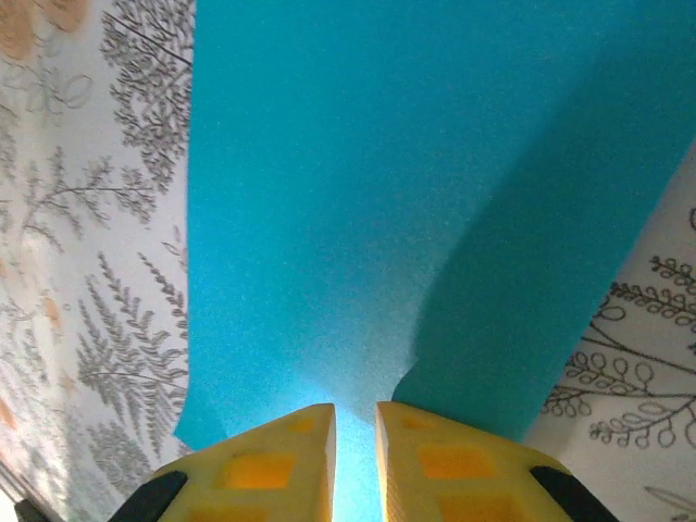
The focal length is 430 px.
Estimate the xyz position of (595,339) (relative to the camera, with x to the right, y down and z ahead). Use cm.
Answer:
(4.0, 1.3, 6.9)

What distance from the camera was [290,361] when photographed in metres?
0.108

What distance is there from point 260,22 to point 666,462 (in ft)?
0.359

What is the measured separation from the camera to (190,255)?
0.124m

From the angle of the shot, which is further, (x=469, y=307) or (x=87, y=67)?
(x=87, y=67)

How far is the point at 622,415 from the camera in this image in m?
0.070

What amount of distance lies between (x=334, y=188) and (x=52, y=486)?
348 millimetres

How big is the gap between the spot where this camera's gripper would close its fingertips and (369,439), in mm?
10

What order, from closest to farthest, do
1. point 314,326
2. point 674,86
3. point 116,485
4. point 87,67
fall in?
point 674,86, point 314,326, point 87,67, point 116,485

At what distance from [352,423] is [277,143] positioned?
0.220 ft

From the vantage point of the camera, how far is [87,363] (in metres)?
0.197

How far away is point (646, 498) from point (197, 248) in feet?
0.379

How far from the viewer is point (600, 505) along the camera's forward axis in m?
0.054

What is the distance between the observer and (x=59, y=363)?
0.717 ft

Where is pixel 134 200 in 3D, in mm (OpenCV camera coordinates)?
(-69, -19, 135)

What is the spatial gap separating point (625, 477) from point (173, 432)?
0.153m

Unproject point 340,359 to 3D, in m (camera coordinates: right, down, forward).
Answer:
(-0.002, 0.023, 0.097)

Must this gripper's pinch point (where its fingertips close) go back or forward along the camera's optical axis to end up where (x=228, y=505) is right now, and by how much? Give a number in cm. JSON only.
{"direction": "back", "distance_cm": 3.6}

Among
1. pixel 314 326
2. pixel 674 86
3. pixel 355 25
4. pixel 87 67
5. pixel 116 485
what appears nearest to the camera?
pixel 674 86

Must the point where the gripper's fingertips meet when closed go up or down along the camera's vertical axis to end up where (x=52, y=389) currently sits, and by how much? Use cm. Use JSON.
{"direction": "down", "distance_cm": 3.8}

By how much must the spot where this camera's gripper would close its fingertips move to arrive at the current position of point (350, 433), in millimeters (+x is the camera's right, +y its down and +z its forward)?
(-1, 7, 10)

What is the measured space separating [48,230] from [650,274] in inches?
8.22

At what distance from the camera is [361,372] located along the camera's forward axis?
0.310 ft

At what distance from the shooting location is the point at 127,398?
0.182 meters

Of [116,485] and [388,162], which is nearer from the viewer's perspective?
[388,162]

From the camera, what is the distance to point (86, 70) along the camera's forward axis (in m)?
0.129

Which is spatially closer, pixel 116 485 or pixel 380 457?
pixel 380 457
